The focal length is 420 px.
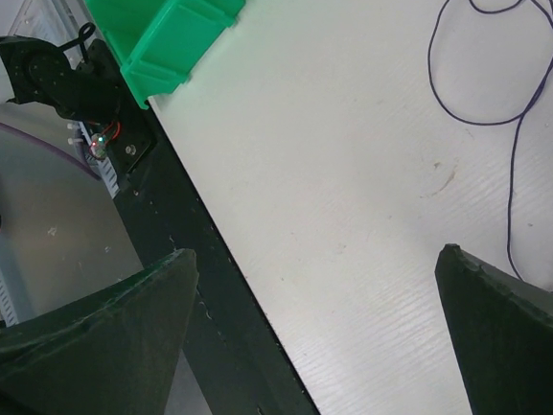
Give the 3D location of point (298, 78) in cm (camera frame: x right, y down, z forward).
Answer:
(2.3, -13.0, 41.7)

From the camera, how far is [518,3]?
299mm

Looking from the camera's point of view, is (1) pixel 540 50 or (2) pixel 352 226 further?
(2) pixel 352 226

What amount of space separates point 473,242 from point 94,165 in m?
0.52

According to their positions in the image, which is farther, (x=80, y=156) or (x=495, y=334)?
(x=80, y=156)

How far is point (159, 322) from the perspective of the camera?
11.7 centimetres

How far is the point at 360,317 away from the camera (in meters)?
0.38

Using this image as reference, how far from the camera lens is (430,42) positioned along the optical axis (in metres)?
0.33

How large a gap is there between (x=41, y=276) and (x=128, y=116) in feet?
1.07

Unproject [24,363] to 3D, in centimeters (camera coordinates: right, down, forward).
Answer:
(-3.8, 2.4, 6.6)

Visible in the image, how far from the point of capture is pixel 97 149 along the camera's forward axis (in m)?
0.60

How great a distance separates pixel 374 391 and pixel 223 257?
0.700 feet

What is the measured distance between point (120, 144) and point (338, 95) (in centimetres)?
32.5

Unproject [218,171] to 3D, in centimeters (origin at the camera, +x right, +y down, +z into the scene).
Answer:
(-6.5, -4.1, 48.0)

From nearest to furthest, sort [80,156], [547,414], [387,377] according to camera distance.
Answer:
[547,414], [387,377], [80,156]

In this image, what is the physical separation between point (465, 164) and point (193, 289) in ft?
0.85

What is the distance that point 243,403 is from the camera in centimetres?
46.0

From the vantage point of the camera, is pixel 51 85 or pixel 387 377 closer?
pixel 387 377

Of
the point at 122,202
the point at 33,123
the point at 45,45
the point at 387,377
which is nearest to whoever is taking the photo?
the point at 387,377

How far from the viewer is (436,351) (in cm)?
33.6

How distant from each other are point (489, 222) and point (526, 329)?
0.26 m

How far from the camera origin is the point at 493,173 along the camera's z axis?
310 millimetres

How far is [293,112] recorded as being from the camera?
42.0 centimetres
